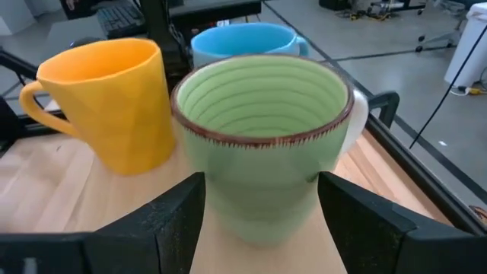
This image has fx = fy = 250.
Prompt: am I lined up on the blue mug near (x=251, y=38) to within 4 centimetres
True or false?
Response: false

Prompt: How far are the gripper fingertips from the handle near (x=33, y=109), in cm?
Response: 21.0

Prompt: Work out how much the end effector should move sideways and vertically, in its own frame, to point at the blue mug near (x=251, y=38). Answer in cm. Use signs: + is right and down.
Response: (-0.2, -6.3)

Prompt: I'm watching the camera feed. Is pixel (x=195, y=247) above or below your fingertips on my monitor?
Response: below

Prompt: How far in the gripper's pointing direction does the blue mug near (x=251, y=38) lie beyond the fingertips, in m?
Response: 0.143

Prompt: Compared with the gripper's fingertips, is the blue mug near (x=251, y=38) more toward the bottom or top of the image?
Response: top

